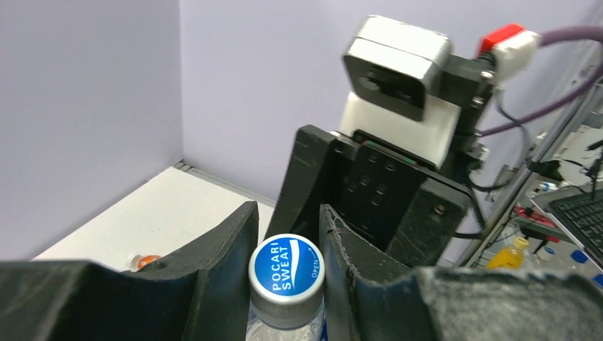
Input: If the robot shifts sideways to the camera's right, does it go away from or toward the bottle cap @ (520, 243)?
A. toward
B. away from
Output: A. toward
Input: Splitting the photo down the middle, which half would be safe to throw away if the bottle cap @ (520, 243) is needed, right or left?
A. left
B. right
Output: A. left
